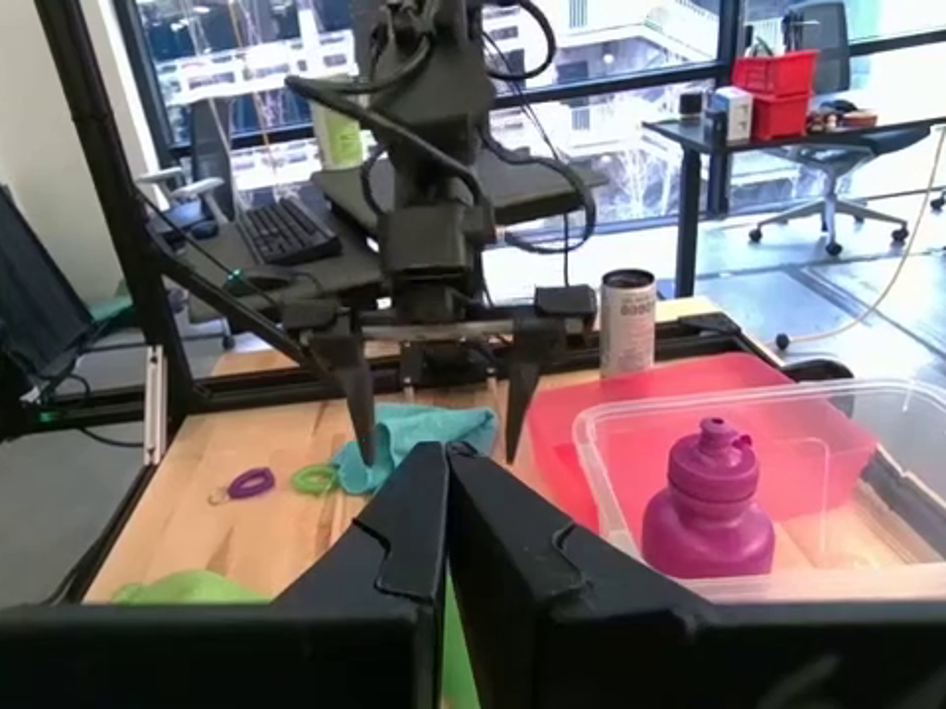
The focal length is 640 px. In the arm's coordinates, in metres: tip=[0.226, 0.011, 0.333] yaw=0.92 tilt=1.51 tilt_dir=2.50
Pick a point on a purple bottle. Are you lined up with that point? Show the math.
Purple bottle: at (708, 497)
Going straight down, the gripper lands: below the image
Gap right in the image ≈ 0.133 m
Gap up in the image ≈ 0.184 m
Image right, in the arm's axes = (cos(yaw), sin(yaw)) = (cos(0.92), sin(0.92)) = (0.606, 0.796)
Image up, in the arm's axes = (-sin(yaw), cos(yaw)) = (-0.796, 0.606)
Move = gap right × image right + gap up × image up = 0.133 × (0.606, 0.796) + 0.184 × (-0.796, 0.606) = (-0.066, 0.217) m
Goal = tip + move = (0.226, 0.011) + (-0.066, 0.217) = (0.160, 0.228) m
Distance to move = √((-0.066)² + 0.217²) = 0.227 m
Lined up (within 0.02 m)? 0.227 ≥ 0.02, so no
